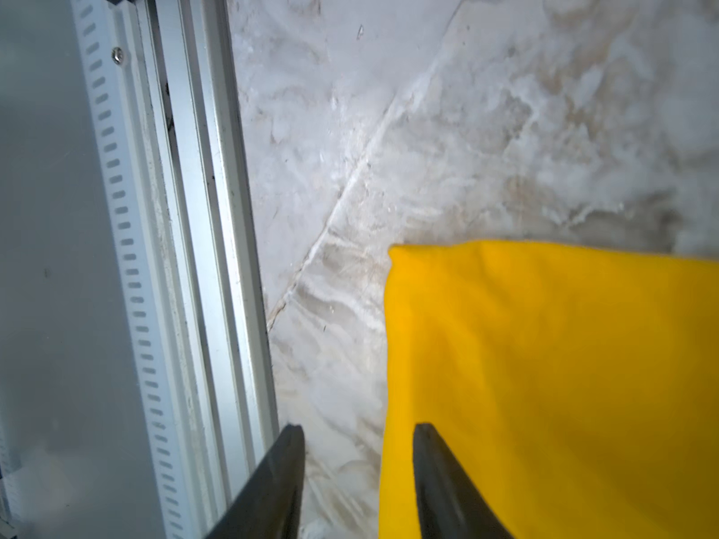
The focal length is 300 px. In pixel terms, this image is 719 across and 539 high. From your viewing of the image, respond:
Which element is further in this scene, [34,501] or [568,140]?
[34,501]

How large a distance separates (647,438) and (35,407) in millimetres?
543

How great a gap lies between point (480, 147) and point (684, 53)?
66 millimetres

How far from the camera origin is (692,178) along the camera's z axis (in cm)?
10.4

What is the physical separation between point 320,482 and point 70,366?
285mm

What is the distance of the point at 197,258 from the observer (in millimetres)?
209

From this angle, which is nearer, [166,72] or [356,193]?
[356,193]

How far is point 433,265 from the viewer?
0.136 m

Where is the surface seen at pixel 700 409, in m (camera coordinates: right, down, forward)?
(0.116, 0.044, 0.102)

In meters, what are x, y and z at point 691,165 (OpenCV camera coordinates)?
(0.115, -0.033, 0.103)

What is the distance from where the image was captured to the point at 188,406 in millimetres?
230

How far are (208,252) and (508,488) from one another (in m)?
0.207

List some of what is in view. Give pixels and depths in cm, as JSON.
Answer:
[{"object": "mustard yellow t-shirt", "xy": [589, 373], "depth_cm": 11.6}, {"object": "aluminium rail", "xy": [196, 234], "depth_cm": 20.6}]

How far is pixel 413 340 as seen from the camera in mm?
145

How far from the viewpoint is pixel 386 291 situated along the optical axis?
15.1 cm

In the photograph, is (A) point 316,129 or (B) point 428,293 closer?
(B) point 428,293

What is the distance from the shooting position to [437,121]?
0.440 feet

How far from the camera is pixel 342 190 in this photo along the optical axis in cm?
15.8
